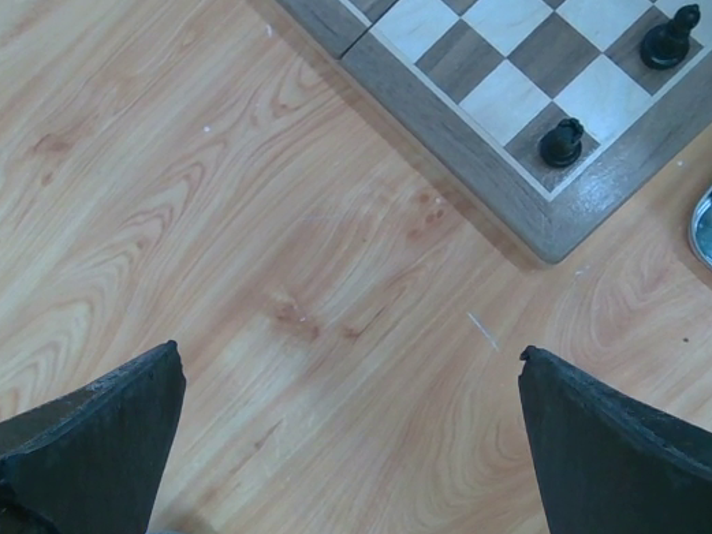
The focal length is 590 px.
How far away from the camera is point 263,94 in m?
0.327

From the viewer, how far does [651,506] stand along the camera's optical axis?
0.084 m

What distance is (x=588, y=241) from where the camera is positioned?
11.23 inches

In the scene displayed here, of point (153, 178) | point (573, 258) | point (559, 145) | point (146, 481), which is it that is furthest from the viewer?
point (153, 178)

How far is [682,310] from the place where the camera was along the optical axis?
10.78 inches

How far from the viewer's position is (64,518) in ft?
0.286

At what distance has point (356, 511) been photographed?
29.2 centimetres

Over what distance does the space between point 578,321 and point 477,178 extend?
0.277 feet

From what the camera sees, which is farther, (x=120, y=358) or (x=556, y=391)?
(x=120, y=358)

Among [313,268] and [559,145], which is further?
[313,268]

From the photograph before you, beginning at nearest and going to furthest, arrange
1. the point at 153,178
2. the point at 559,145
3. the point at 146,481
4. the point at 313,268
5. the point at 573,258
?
the point at 146,481 < the point at 559,145 < the point at 573,258 < the point at 313,268 < the point at 153,178

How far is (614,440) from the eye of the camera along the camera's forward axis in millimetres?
95

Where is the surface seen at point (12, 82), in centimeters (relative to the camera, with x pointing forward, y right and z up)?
(35.9, -20.7, 11.1)

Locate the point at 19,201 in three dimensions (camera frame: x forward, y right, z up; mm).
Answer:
(349, -199, 39)

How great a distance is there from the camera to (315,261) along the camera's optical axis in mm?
310

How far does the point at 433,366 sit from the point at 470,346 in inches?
0.82

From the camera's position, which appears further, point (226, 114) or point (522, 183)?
point (226, 114)

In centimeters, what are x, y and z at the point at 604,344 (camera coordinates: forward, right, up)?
(27.9, 11.8, -3.7)

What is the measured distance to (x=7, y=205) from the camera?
35.0 centimetres

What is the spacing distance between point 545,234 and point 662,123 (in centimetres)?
7.0

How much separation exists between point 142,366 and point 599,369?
8.85 inches

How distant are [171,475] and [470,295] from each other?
18.5 centimetres

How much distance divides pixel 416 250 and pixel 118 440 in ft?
0.695
